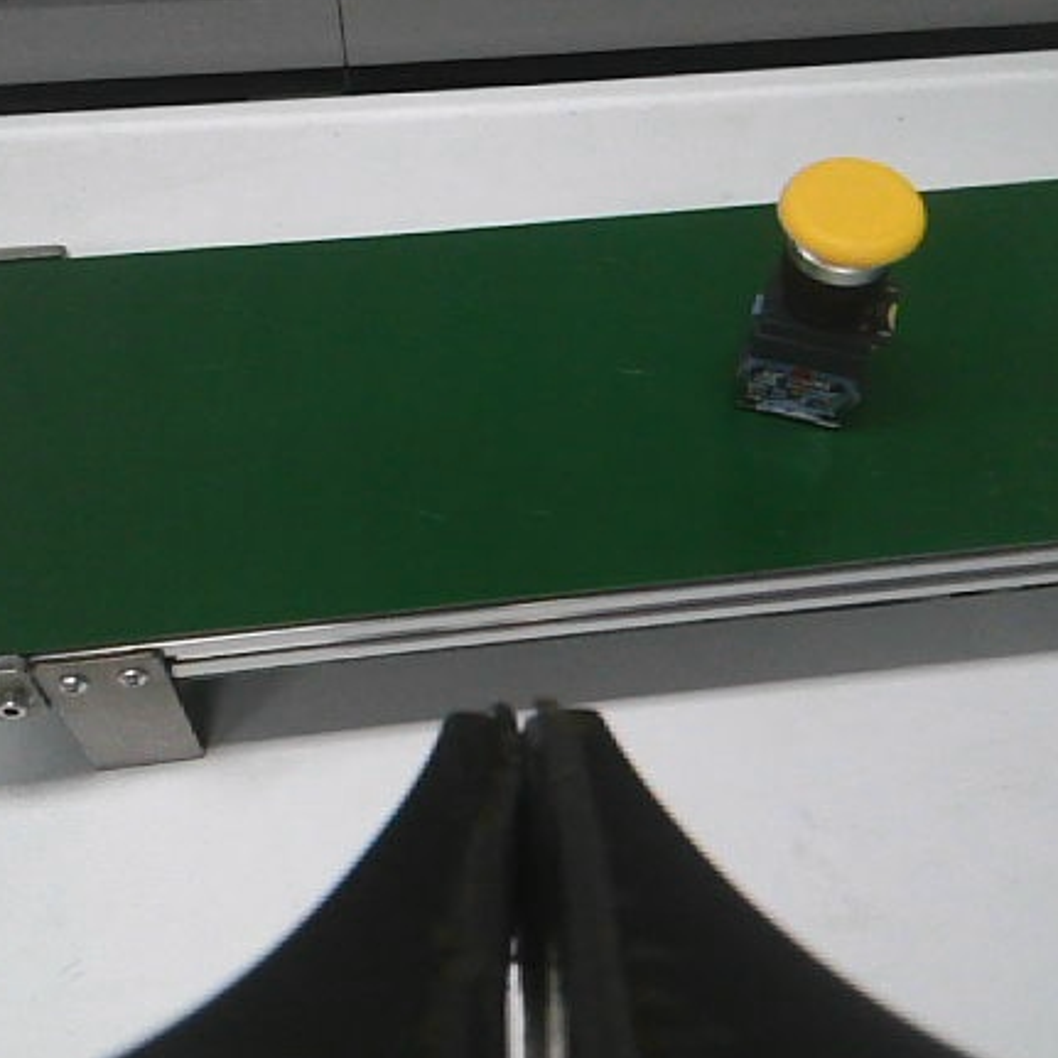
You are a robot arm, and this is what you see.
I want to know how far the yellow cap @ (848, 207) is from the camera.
~30.9 centimetres
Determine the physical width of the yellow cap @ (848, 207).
~3.6 centimetres
